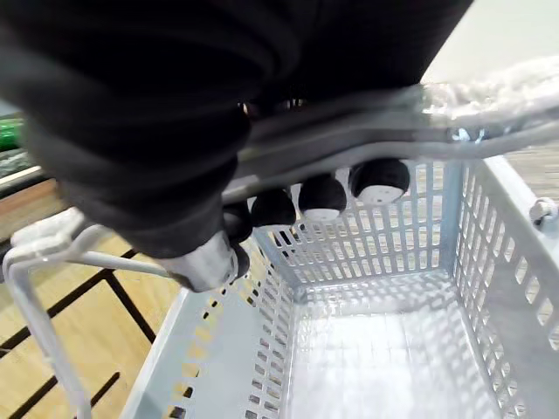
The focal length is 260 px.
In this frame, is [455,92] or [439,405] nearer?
[455,92]

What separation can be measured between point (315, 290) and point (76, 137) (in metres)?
0.36

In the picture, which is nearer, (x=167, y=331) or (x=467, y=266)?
(x=167, y=331)

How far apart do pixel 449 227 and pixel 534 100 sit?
246 mm

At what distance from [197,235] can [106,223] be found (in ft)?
0.07

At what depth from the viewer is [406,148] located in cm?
7.7

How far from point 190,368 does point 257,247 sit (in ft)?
0.50

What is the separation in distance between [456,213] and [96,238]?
0.977 ft

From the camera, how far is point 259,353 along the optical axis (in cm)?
29.3

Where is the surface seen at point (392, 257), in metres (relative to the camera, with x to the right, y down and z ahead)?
(0.148, 0.048, 0.330)

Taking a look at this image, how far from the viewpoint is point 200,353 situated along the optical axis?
8.73 inches

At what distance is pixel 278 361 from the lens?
1.034 ft

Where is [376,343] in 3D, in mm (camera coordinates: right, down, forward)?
(123, 148, 316)

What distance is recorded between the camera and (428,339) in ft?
0.97

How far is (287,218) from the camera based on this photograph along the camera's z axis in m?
0.11

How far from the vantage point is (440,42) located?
0.06 m

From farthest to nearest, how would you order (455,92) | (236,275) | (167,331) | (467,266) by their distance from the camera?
(467,266)
(167,331)
(236,275)
(455,92)

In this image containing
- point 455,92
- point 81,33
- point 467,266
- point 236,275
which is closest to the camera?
point 81,33

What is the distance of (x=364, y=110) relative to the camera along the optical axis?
0.07m

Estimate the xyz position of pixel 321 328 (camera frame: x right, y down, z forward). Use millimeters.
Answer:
(63, 144, 348)

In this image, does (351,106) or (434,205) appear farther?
(434,205)

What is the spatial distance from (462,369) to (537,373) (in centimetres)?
13.3

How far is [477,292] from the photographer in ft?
0.82
